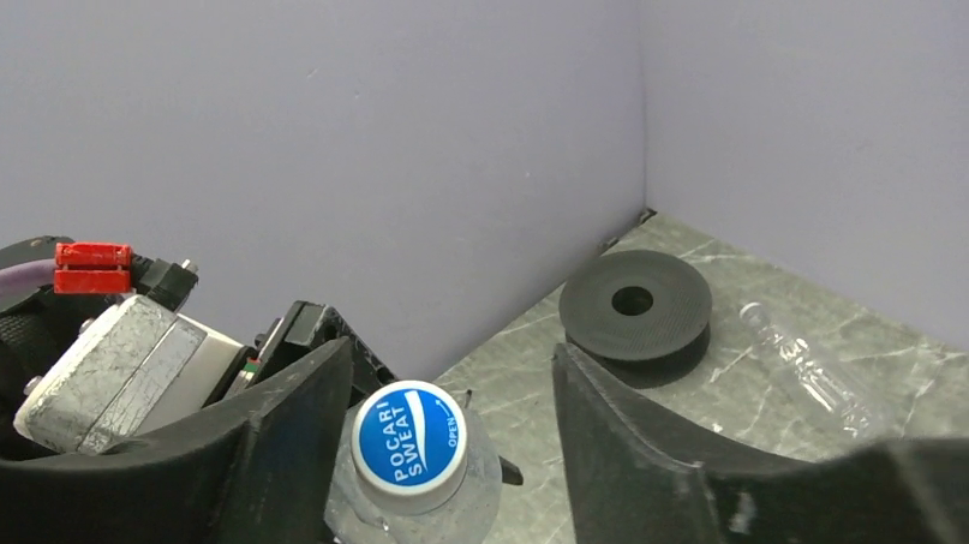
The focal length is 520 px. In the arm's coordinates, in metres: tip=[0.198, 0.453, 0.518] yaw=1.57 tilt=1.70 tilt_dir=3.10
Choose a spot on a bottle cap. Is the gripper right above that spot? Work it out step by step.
Bottle cap: at (408, 435)
Where the gripper would land: below the image
Offset right in the image ≈ -0.008 m
Offset up in the image ≈ -0.028 m (measured in the arm's xy plane; from this camera angle, the point appears above the landing spot)
Image right, in the arm's axes = (cos(yaw), sin(yaw)) = (cos(1.57), sin(1.57)) = (0.001, 1.000)
Image up, in the arm's axes = (-sin(yaw), cos(yaw)) = (-1.000, 0.001)
Move = offset right × image right + offset up × image up = -0.008 × (0.001, 1.000) + (-0.028) × (-1.000, 0.001) = (0.028, -0.008) m
Goal = tip + move = (0.198, 0.453) + (0.028, -0.008) = (0.226, 0.445) m
Distance to move = √(0.028² + (-0.008)²) = 0.029 m
Lined up (within 0.02 m)? 0.029 ≥ 0.02, so no
